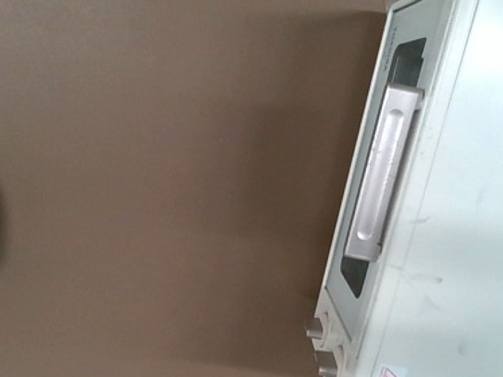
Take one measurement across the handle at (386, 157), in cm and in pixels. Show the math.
Real size ≈ 13.3 cm
Edge pixels: (359, 259), (405, 86)
Size in the image = √((405 − 359)² + (259 − 86)²) = 179 px
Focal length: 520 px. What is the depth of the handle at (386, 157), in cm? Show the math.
Depth = focal length × real size / size in the image = 520 × 13.3 / 179 = 38.6 cm
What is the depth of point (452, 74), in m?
0.35
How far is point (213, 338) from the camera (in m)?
0.63
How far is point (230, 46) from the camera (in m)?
0.54
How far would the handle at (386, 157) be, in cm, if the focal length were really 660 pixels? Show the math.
Depth = focal length × real size / size in the image = 660 × 13.3 / 179 = 49.0 cm
